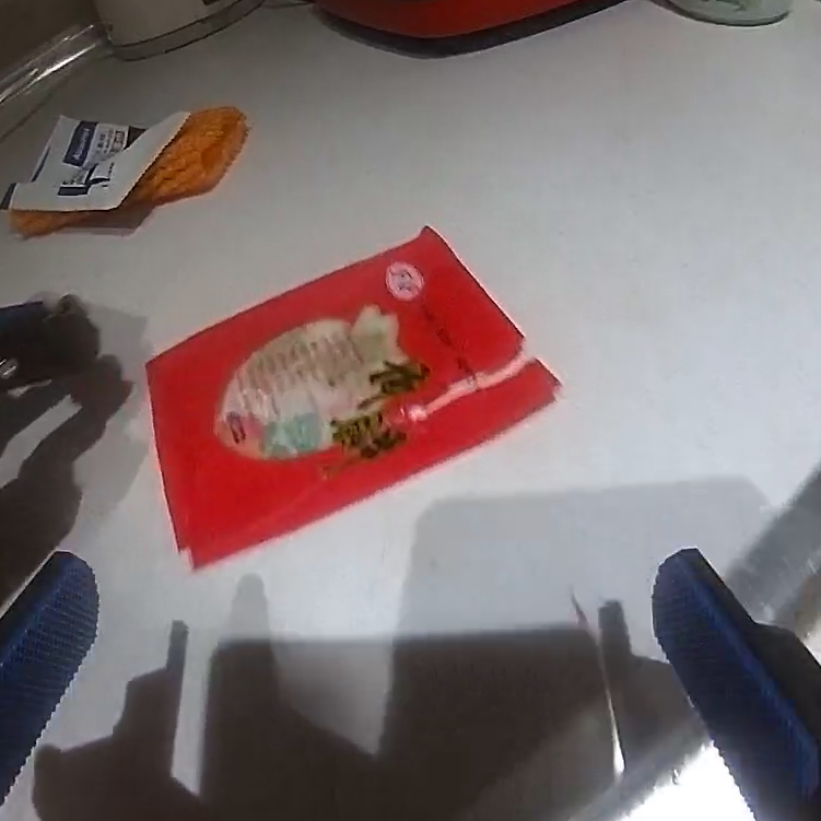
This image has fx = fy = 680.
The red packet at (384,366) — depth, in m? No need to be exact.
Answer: 0.21m.
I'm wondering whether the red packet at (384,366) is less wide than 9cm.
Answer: No.
